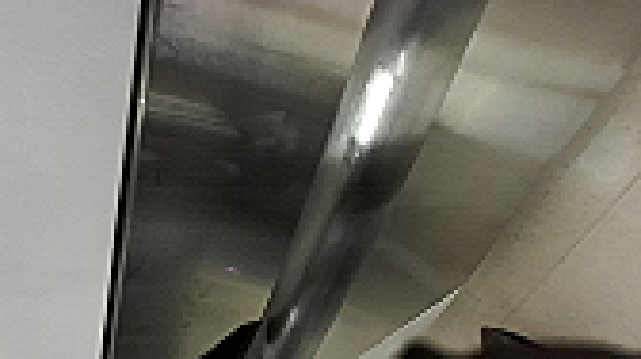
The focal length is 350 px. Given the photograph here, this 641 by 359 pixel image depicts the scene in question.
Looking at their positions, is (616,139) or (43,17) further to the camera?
(616,139)

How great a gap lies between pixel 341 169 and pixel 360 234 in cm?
2.5

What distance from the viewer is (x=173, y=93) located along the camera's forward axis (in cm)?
12.8

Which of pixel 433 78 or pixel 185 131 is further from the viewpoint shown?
pixel 185 131

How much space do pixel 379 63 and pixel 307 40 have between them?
0.051 meters

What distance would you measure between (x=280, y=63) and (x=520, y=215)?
0.770 meters

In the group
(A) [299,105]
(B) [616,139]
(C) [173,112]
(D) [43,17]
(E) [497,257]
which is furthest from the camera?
(E) [497,257]

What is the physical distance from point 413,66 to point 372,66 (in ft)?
0.042

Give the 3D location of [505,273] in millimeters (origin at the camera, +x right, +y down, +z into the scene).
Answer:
(426, 216, 791)

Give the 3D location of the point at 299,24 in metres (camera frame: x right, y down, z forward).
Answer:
(-0.008, -0.063, 0.141)

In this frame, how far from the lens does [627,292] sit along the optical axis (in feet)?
2.098

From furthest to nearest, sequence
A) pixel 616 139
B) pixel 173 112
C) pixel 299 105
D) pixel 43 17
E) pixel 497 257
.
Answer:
pixel 497 257 → pixel 616 139 → pixel 299 105 → pixel 173 112 → pixel 43 17

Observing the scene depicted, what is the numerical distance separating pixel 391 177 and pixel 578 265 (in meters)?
0.773

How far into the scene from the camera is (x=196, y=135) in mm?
146

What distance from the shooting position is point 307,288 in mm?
127

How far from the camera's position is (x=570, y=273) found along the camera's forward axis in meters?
0.703

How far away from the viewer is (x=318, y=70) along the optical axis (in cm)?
15.5

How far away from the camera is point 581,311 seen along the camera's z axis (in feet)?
2.278

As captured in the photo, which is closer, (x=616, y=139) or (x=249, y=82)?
(x=249, y=82)

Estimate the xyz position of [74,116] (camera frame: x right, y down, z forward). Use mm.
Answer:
(-86, -22, 120)

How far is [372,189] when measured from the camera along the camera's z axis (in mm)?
120

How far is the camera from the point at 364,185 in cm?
11.8
